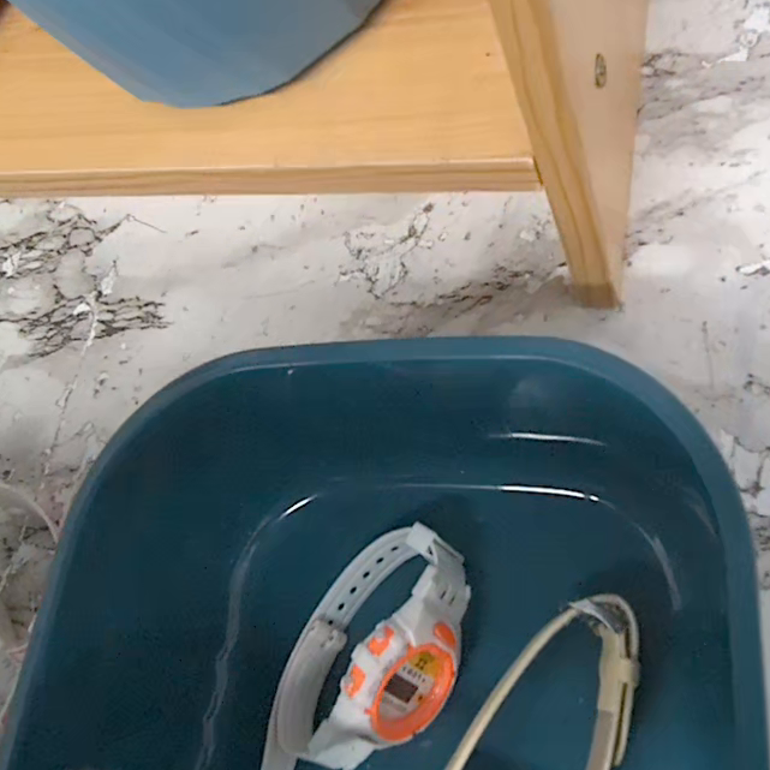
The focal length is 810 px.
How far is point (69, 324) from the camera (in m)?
0.320
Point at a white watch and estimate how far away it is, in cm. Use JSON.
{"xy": [399, 676], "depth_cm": 20.2}
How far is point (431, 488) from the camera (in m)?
0.242
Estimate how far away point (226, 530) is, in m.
0.242
